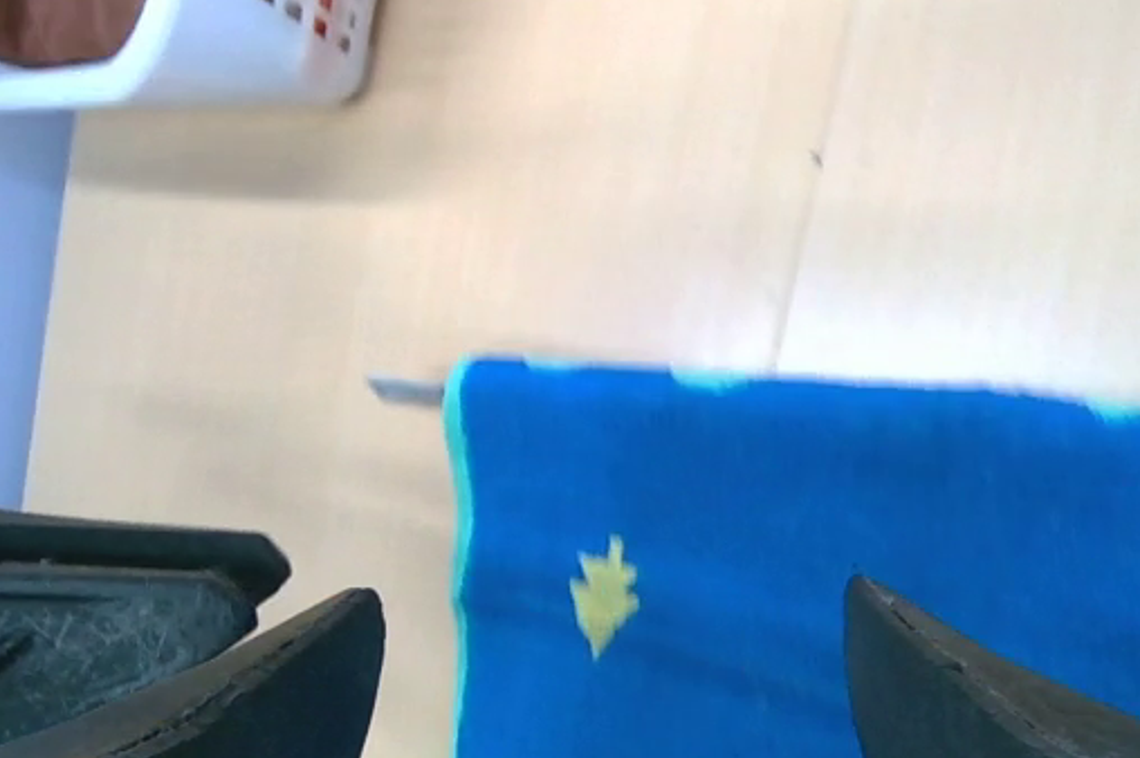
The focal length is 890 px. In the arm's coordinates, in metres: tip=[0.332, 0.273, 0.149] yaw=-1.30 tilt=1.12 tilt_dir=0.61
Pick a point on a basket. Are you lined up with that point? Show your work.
Basket: at (241, 25)
Where the gripper would land if lowered straight down: (868, 607)
Offset right in the image ≈ -0.186 m
Offset up in the image ≈ 0.206 m
Image right, in the arm's axes = (cos(yaw), sin(yaw)) = (cos(-1.30), sin(-1.30)) = (0.267, -0.964)
Image up, in the arm's axes = (-sin(yaw), cos(yaw)) = (0.964, 0.267)
Move = offset right × image right + offset up × image up = -0.186 × (0.267, -0.964) + 0.206 × (0.964, 0.267) = (0.149, 0.234) m
Target = tip + move = (0.332, 0.273) + (0.149, 0.234) = (0.481, 0.507) m
Length of the move = √(0.149² + 0.234²) = 0.277 m
Lined up (within 0.02 m)? 0.277 ≥ 0.02, so no
